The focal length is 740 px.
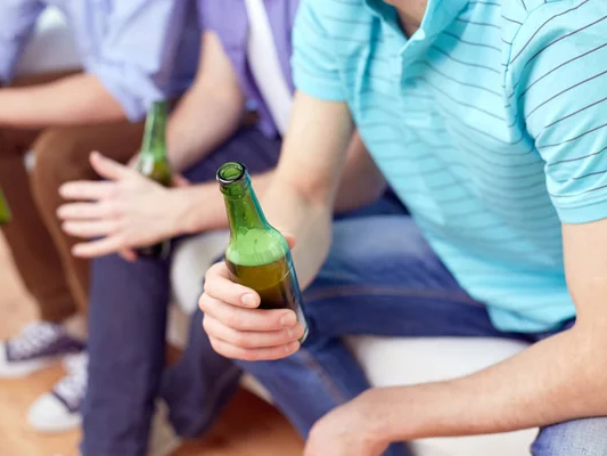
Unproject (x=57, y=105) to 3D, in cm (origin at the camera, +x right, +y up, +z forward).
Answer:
(-46, 23, 140)

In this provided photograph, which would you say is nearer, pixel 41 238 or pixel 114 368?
pixel 114 368

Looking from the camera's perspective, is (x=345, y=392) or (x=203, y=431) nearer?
(x=345, y=392)

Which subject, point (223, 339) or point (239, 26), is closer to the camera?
point (223, 339)

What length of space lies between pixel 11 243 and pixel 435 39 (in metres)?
1.22

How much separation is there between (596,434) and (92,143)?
3.28 feet

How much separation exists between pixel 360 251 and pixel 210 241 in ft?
1.04

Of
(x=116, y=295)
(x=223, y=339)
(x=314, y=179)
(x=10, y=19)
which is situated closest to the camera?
(x=223, y=339)

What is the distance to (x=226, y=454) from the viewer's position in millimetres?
1400

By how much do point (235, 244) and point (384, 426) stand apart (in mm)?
270

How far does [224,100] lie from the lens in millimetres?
1359

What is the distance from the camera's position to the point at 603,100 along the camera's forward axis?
25.1 inches

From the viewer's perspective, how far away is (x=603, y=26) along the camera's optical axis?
2.06 ft

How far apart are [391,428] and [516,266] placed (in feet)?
0.90

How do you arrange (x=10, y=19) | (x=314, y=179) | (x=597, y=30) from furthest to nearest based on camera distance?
(x=10, y=19) > (x=314, y=179) > (x=597, y=30)

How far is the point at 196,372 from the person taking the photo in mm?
1208

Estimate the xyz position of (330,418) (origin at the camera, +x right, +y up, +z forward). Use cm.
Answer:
(3, -22, 86)

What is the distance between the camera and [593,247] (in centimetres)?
68

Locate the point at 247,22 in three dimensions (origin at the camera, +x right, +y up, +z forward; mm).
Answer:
(-94, 345, 1247)

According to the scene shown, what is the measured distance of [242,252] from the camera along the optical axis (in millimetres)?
766

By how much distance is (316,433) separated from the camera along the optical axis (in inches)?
34.2

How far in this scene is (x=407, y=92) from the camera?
852 mm

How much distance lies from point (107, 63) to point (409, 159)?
2.28 ft
